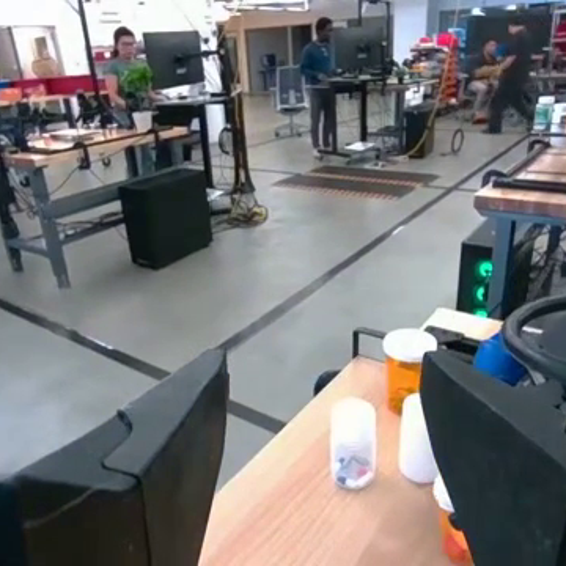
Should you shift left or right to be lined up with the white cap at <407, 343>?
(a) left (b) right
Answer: b
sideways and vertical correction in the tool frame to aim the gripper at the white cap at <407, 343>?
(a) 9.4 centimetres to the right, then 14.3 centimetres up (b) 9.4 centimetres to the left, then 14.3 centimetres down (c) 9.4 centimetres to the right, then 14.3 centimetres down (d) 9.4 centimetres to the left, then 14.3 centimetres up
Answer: c
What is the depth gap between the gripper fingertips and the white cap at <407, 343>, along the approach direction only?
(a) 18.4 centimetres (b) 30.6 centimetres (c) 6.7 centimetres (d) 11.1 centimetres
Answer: b
